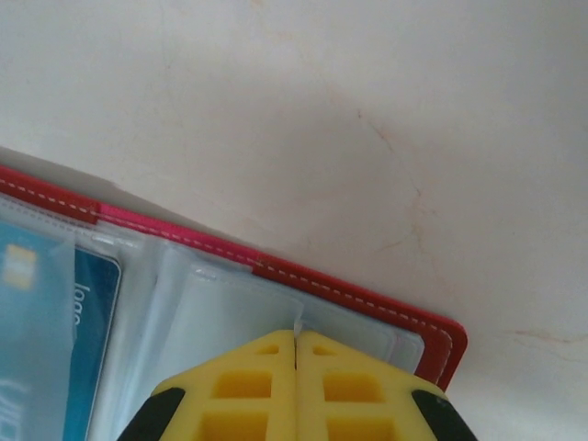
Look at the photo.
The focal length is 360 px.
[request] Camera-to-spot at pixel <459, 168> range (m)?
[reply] 0.089 m
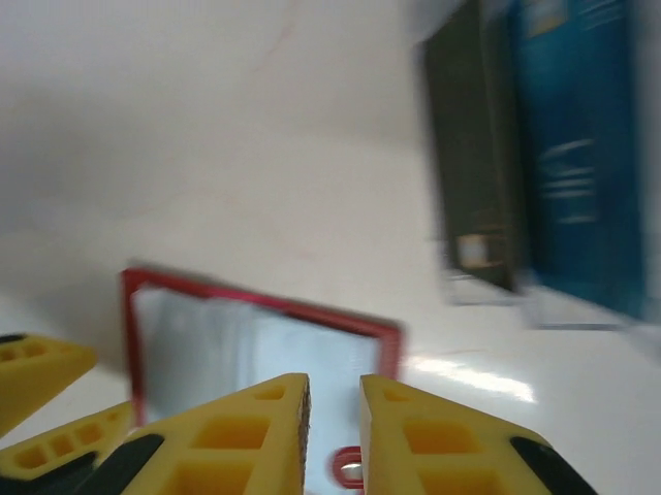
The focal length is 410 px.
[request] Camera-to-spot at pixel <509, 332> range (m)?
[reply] 0.167 m
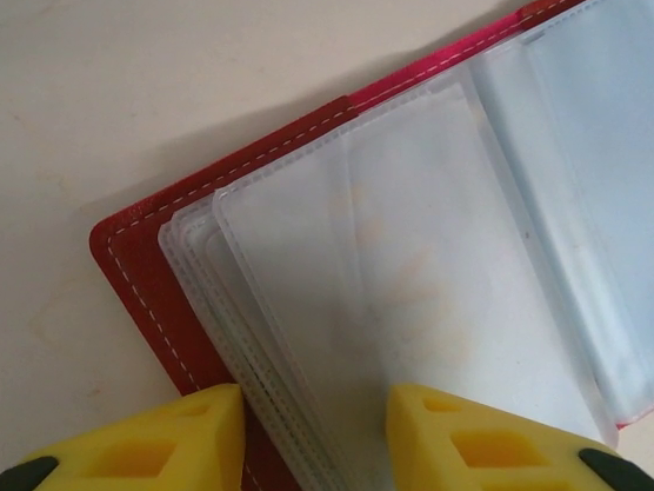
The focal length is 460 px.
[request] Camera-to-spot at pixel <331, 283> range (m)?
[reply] 0.093 m
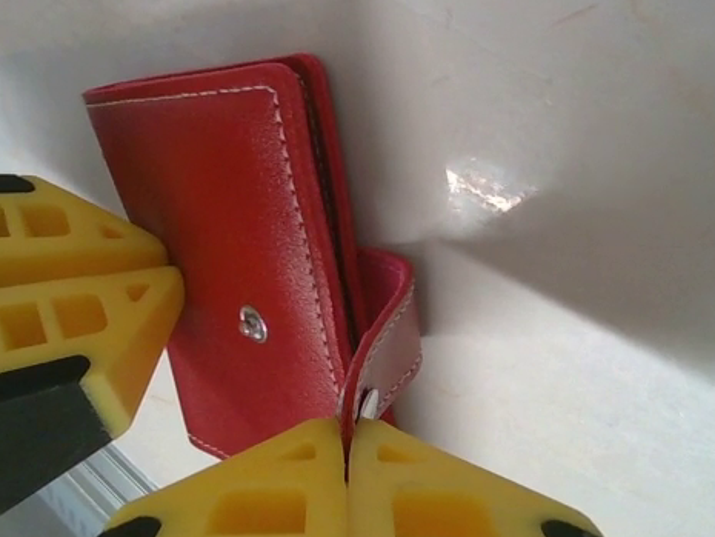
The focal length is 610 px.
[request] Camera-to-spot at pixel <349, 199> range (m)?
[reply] 0.128 m
